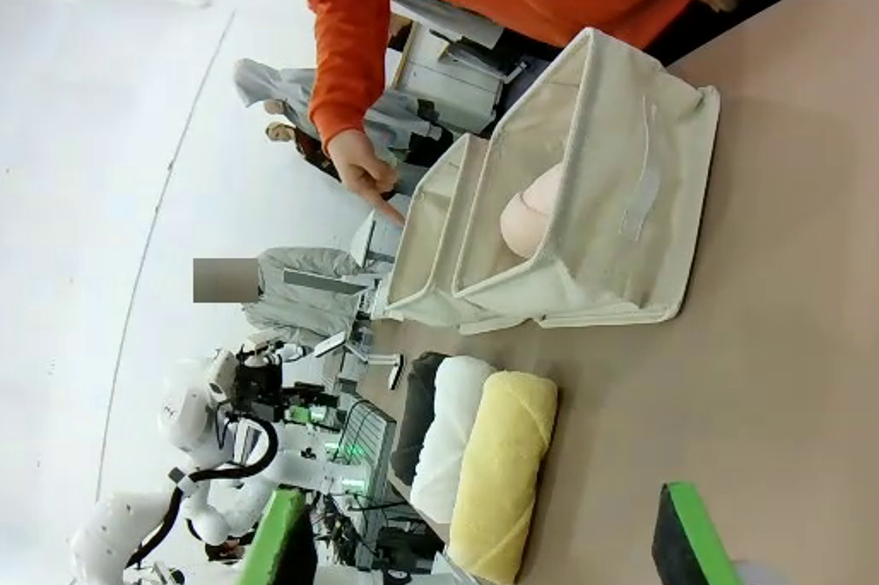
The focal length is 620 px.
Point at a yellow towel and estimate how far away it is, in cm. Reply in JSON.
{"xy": [513, 428], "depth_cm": 61.2}
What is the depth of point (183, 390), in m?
1.00
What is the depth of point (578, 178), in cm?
44.3
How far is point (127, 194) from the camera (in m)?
4.19
